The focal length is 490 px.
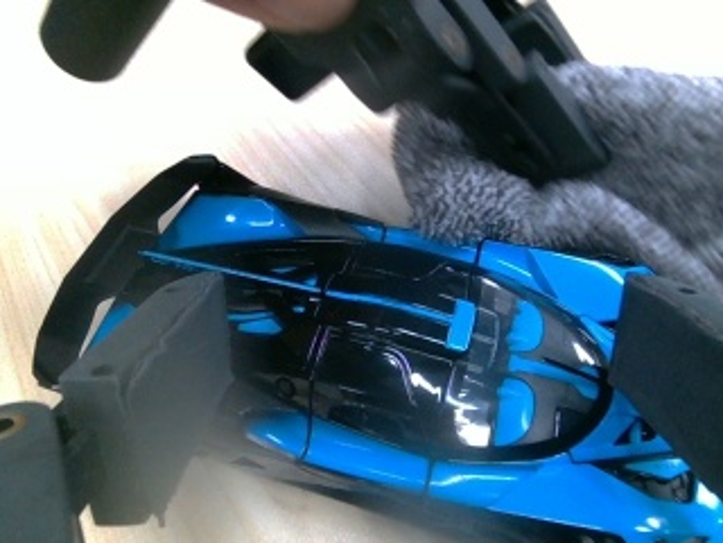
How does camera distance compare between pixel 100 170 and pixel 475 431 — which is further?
pixel 100 170

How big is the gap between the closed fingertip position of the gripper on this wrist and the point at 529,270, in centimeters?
2.8

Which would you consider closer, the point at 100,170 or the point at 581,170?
the point at 581,170

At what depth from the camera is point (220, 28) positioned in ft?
0.793

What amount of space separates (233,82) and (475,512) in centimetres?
19.2

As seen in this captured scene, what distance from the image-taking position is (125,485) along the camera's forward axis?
0.063 metres

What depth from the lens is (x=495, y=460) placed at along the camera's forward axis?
91mm

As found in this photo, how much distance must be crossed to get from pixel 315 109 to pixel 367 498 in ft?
0.485

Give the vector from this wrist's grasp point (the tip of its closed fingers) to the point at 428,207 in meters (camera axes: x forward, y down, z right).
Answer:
(0.012, -0.023, 0.005)

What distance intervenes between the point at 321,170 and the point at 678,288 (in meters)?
0.125

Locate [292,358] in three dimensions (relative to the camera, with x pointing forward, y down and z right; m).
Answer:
(0.099, 0.017, -0.014)

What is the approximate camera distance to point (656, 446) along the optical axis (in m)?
0.093

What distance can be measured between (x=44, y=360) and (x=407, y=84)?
85 millimetres

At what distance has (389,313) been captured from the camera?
0.099 meters

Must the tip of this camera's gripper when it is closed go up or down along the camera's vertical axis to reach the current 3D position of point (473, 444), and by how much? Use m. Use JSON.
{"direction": "down", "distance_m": 0.026}

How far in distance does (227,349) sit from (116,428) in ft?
0.118

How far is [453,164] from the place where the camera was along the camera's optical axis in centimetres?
12.1

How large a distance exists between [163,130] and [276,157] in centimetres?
5.3

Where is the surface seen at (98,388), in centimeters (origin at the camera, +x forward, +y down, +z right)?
(5.9, 1.4, -3.1)

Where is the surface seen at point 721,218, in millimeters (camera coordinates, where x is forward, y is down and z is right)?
(116, -13, 87)

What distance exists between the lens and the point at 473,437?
93mm

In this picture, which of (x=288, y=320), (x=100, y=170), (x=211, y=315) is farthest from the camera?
(x=100, y=170)

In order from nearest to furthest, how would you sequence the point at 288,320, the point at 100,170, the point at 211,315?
the point at 211,315 → the point at 288,320 → the point at 100,170

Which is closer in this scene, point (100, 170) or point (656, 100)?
point (656, 100)

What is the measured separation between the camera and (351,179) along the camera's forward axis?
172mm

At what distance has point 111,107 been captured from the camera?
0.691ft

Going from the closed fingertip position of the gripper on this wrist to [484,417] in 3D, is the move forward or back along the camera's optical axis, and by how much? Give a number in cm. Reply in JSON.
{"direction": "back", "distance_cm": 1.8}
